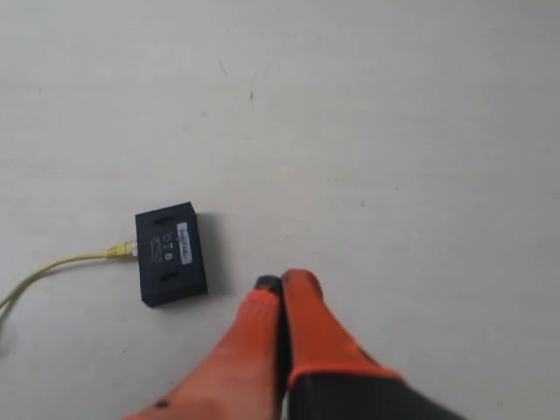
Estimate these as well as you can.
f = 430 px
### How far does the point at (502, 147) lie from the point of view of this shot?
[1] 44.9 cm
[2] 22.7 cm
1

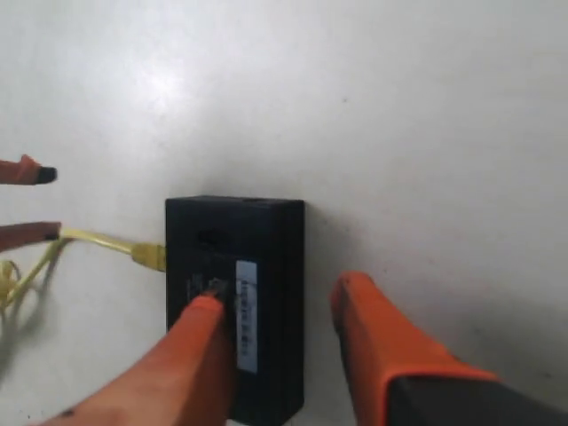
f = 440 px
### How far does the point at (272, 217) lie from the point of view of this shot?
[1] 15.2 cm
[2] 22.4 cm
1

